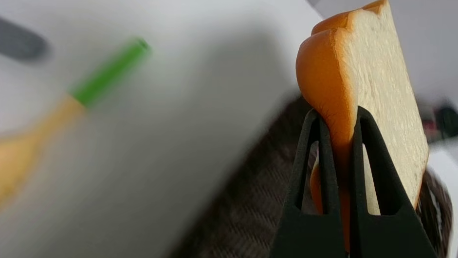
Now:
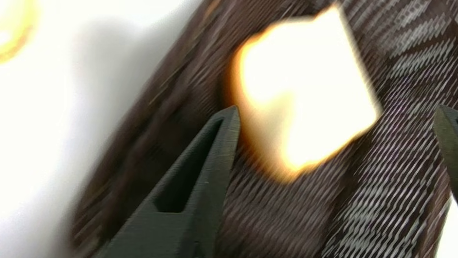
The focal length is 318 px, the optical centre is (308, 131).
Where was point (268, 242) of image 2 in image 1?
out of view
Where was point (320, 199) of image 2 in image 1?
out of view
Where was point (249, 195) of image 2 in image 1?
out of view
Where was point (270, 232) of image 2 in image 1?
out of view
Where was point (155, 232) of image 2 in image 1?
on the gripper
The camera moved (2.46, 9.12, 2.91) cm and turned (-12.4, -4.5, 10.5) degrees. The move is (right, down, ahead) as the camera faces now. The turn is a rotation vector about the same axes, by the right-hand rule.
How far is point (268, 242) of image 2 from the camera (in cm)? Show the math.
Same point in image 1: out of view, so can't triangulate
Estimated depth ≈ 26.5 cm
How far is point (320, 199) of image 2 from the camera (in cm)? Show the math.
Same point in image 1: out of view, so can't triangulate
Estimated depth ≈ 29.6 cm
